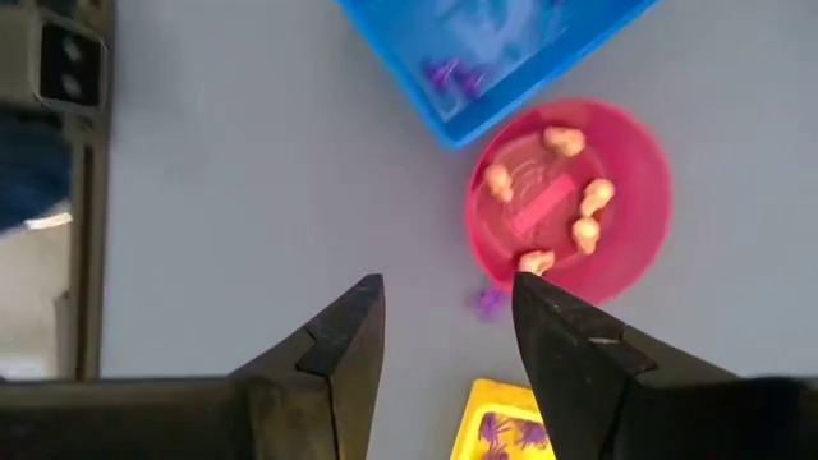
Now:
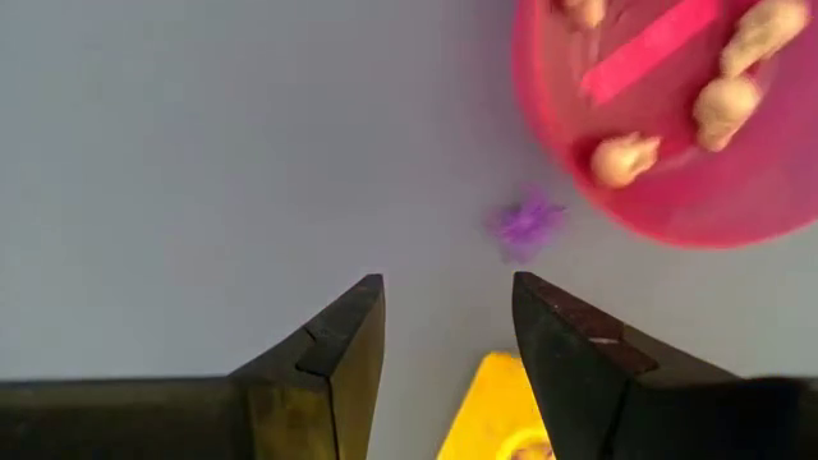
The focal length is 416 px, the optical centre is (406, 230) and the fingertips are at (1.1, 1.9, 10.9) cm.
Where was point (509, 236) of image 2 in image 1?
[480, 307]
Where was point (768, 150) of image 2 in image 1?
[614, 253]
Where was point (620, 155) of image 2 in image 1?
[531, 262]
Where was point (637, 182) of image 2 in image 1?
[545, 274]
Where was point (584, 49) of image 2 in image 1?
[505, 210]
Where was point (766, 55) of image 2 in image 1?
[599, 208]
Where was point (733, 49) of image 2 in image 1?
[583, 204]
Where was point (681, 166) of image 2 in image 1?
[571, 264]
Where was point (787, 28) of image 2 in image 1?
[604, 196]
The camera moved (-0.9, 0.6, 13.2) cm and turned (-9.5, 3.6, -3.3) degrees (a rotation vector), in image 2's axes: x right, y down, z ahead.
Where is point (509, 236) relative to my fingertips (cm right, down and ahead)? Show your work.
In image 1: (480, 307)
Lens distortion: small
Corrected for the turn = (480, 307) rotated by (9.5, -3.6, 3.3) degrees = (450, 240)
Shift in x = 450 − 509 = -59 px
Pixels from centre = 450 − 406 = 44 px
Depth = (focal length × move right − pixels from centre × move ahead) / shift = (416 × (-0.9) − 44 × 13.2) / (-59) = (-374.4 − 580.8) / (-59) = -955.2 / (-59) = 16.2 cm
Right of the camera = (x − centre x) × depth / focal length = (509 − 406) × 16.2 / 416 = 4.0 cm
Down from the camera = (y − centre y) × depth / focal length = (236 − 230) × 16.2 / 416 = 0.2 cm
From the fingertips = (right, down, depth) − fingertips = (4.0, 0.2, 16.2) − (1.1, 1.9, 10.9) = (2.9, -1.7, 5.3) cm
Is that point where the fingertips would close? no
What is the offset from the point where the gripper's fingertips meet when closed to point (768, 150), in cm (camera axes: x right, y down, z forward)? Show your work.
In image 1: (614, 253)
Lens distortion: small
Corrected for the turn = (614, 253) rotated by (9.5, -3.6, 3.3) degrees = (583, 195)
Shift in x = 583 − 768 = -185 px
Pixels from centre = 583 − 406 = 177 px
Depth = (focal length × move right − pixels from centre × move ahead) / shift = (416 × (-0.9) − 177 × 13.2) / (-185) = (-374.4 − 2336.4) / (-185) = -2710.8 / (-185) = 14.7 cm
Right of the camera ≈ 13.0 cm
Down from the camera ≈ -2.8 cm
From the fingertips = (right, down, depth) − fingertips = (13.0, -2.8, 14.7) − (1.1, 1.9, 10.9) = (11.9, -4.7, 3.8) cm
Is that point where the fingertips would close? no
